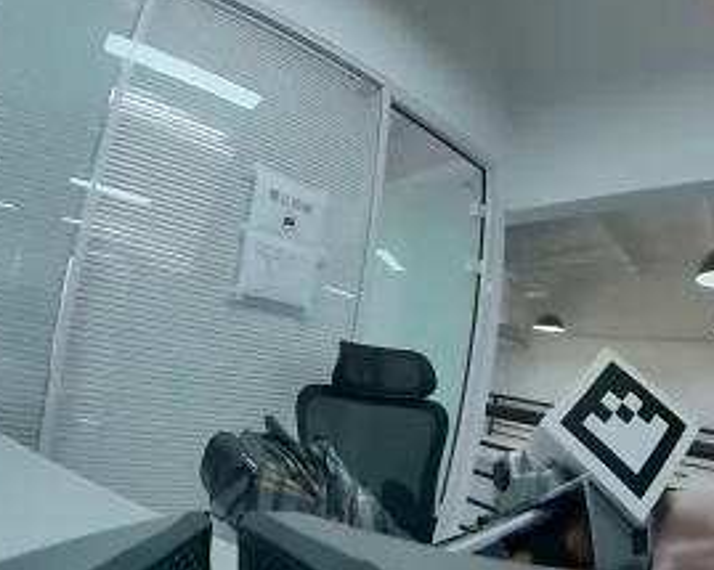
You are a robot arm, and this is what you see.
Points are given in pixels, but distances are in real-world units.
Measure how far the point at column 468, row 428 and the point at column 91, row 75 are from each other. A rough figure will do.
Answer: ~2.4 metres
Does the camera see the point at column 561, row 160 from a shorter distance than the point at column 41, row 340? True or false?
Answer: false
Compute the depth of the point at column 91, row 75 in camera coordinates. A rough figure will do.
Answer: 1.0 metres from the camera.
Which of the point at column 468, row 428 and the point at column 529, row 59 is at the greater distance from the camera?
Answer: It's the point at column 529, row 59.
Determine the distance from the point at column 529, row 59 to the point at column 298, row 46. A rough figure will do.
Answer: Best guess: 2.0 metres.
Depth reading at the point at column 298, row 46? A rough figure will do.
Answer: 1.6 metres from the camera.
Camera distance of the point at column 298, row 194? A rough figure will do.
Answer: Somewhere near 1.5 metres.
